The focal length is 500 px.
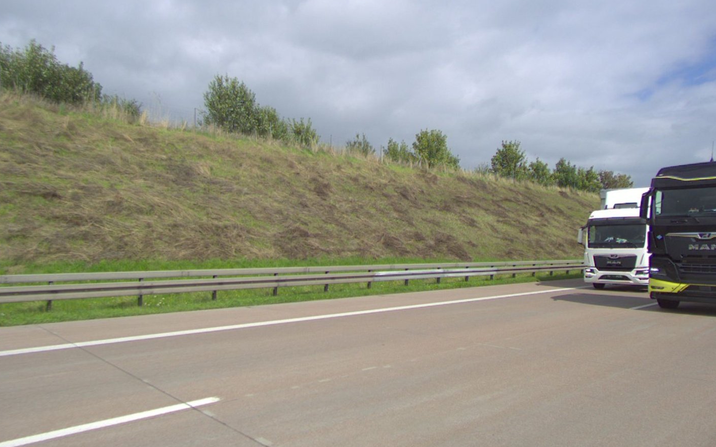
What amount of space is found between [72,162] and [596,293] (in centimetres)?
1972

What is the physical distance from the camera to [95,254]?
49.8 feet

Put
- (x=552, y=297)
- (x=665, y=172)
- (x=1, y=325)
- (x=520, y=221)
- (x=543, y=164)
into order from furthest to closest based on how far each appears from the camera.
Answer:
(x=543, y=164) > (x=520, y=221) > (x=552, y=297) > (x=665, y=172) > (x=1, y=325)

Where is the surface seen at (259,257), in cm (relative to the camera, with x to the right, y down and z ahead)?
(-380, 127, 1918)

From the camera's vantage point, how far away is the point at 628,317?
11.2 m

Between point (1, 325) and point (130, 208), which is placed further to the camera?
point (130, 208)

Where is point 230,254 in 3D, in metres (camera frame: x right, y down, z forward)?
(-4.76, 1.11, 18.50)

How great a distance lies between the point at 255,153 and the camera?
1132 inches

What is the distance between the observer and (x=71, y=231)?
15572mm

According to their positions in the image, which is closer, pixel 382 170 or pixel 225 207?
pixel 225 207

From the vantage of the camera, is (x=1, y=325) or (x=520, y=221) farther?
(x=520, y=221)

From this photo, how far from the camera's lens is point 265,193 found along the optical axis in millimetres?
24389

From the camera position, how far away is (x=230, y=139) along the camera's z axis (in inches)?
1149

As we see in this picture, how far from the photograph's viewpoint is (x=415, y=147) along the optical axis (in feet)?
173

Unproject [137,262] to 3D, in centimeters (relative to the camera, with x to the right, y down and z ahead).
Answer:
(-706, 121, 1562)

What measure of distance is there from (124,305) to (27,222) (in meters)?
6.18

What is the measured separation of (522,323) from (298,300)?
249 inches

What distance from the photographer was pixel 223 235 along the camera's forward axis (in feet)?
63.6

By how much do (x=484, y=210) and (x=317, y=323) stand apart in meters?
31.4

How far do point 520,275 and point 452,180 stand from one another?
63.9 feet

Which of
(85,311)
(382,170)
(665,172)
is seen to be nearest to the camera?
(85,311)

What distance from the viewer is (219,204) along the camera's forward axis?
2149cm

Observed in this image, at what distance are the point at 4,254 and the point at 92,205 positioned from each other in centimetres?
420
